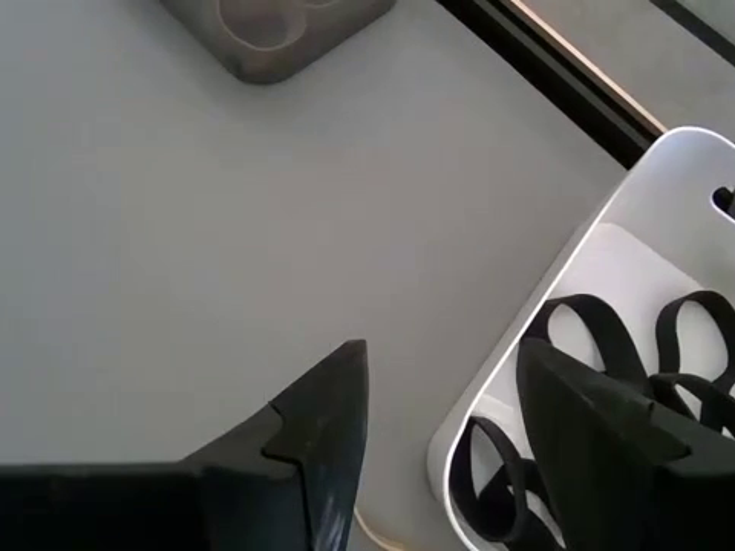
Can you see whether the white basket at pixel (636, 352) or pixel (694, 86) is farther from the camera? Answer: Pixel (694, 86)
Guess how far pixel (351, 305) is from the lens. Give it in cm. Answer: Roughly 25.4 centimetres
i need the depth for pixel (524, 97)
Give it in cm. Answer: Roughly 29.9 centimetres
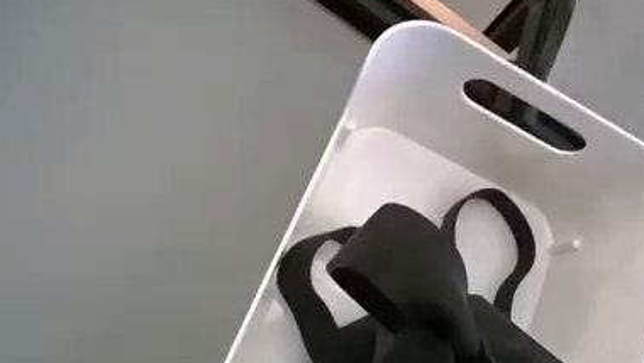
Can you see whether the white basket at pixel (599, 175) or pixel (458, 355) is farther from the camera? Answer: The white basket at pixel (599, 175)
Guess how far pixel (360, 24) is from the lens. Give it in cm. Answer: Roughly 28.9 centimetres
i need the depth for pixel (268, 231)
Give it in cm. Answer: Roughly 25.5 centimetres
